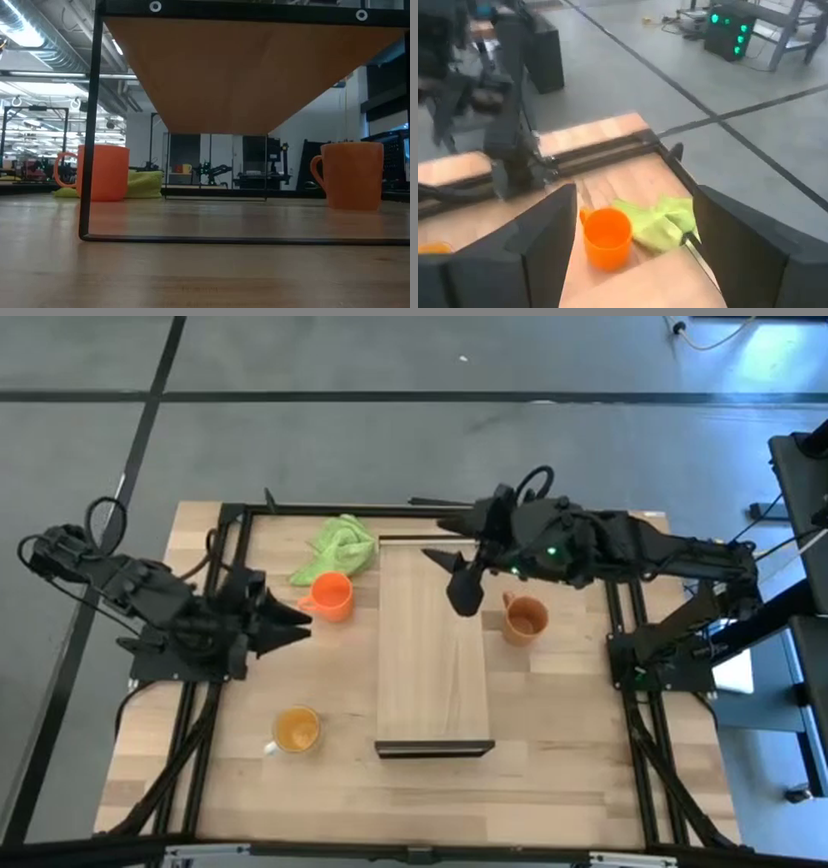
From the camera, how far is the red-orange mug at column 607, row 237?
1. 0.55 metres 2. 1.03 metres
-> 1
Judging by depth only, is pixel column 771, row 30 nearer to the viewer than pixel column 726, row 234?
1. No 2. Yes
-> 1
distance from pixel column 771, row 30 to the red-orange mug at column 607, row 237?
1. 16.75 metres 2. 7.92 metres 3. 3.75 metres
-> 3
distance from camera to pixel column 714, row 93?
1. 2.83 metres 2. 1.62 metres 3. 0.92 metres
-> 1
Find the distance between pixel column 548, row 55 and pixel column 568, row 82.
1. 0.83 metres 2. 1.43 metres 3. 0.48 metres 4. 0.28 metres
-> 3
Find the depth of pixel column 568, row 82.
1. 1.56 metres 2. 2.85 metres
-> 2
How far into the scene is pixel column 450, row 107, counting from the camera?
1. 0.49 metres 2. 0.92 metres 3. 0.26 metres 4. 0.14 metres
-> 3
